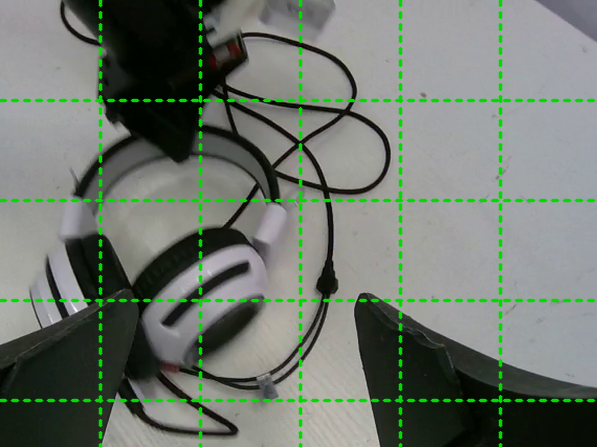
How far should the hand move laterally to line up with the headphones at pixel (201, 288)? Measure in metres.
Left 0.026 meters
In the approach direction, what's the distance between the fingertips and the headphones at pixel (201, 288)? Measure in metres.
0.044 meters
